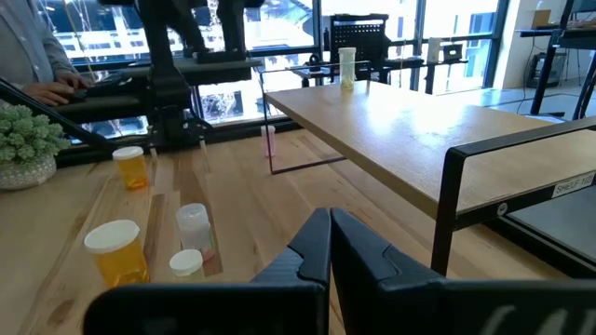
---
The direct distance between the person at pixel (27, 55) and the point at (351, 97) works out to 118.7 cm.
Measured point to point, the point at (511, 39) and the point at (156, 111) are 474.3 cm apart.
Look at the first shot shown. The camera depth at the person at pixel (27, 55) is 100.3 cm.
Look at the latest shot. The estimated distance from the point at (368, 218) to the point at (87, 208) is 42.9 cm.
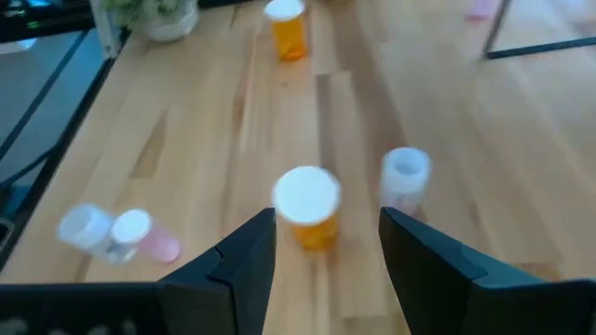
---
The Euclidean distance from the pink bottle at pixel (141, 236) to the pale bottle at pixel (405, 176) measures 19.6 cm.
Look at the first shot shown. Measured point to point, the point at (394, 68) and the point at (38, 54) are 250.8 cm apart.
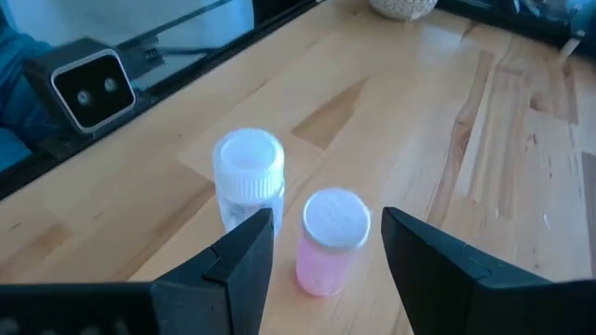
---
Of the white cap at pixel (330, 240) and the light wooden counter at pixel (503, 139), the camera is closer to the white cap.
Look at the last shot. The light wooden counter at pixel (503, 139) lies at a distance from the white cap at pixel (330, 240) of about 22.4 cm.
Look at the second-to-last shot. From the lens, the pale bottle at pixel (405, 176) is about 21.3 cm away.
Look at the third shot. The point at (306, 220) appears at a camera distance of 11.3 cm.
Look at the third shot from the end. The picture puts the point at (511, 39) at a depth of 393.4 cm.
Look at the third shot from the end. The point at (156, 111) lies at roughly 66.6 cm from the camera.
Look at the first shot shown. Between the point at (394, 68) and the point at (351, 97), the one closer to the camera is the point at (351, 97).
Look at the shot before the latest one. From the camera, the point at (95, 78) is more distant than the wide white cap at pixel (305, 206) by 24.6 cm.
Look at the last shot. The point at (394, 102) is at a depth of 27.2 cm.
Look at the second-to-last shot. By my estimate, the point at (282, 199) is 21.0 cm from the camera.
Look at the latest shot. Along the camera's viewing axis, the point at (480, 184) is 21.8 cm out.
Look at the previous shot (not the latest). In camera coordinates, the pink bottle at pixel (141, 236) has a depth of 22.0 cm.
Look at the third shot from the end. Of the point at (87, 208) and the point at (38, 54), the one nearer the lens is the point at (87, 208).
